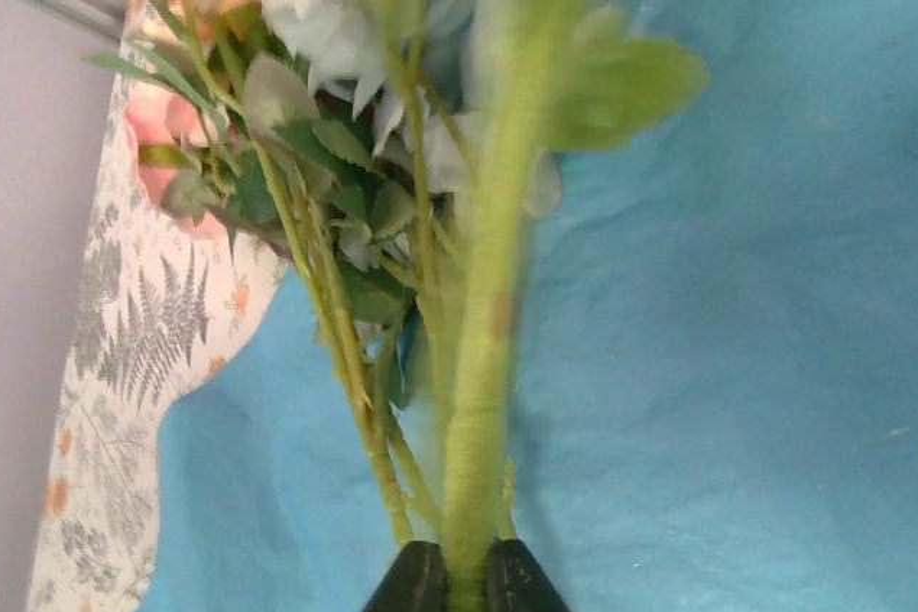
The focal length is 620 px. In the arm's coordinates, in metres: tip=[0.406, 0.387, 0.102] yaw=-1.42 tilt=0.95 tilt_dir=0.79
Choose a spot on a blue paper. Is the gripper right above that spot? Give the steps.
Blue paper: at (792, 397)
Going straight down, the gripper lands at: (686, 554)
Gap right in the image: about 0.029 m
Gap up in the image: about 0.036 m
Image right, in the arm's axes = (cos(yaw), sin(yaw)) = (cos(-1.42), sin(-1.42)) = (0.150, -0.989)
Image up, in the arm's axes = (-sin(yaw), cos(yaw)) = (0.989, 0.150)
Move = gap right * image right + gap up * image up = 0.029 * (0.150, -0.989) + 0.036 * (0.989, 0.150) = (0.040, -0.023) m
New position = tip + move = (0.406, 0.387) + (0.040, -0.023) = (0.446, 0.364) m
Length of the move = sqrt(0.040^2 + (-0.023)^2) = 0.046 m
Lined up (within 0.02 m)? 0.046 >= 0.02, so no
